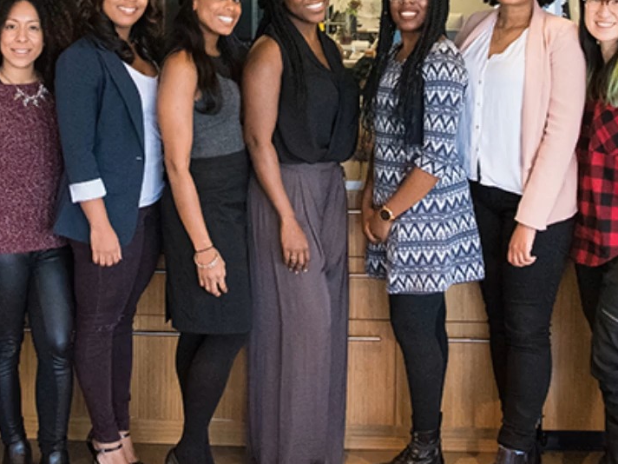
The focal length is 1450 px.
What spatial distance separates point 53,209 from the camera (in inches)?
146

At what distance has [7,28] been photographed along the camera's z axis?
3580 mm

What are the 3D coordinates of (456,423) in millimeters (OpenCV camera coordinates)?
(439, 571, 4320)

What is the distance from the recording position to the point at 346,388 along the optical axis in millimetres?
4173

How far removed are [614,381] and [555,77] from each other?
0.77 m

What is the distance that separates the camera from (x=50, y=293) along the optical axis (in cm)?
375

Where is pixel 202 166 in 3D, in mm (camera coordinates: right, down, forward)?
(-263, -161, 3610)

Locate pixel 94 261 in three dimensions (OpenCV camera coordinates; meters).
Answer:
(-0.54, 0.08, 3.66)

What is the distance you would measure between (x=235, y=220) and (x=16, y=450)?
3.10 feet

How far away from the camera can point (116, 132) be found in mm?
3558

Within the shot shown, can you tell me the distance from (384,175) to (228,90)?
0.45 m

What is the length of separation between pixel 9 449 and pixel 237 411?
72cm

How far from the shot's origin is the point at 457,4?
565cm

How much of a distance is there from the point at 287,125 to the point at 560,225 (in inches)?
28.5

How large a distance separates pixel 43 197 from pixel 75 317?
1.10ft

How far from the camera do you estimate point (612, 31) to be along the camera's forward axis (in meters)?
3.54

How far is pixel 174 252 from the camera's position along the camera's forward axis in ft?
12.0

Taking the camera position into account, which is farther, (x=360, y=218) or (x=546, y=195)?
(x=360, y=218)

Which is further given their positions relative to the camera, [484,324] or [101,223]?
[484,324]

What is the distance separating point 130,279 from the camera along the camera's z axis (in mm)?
3730
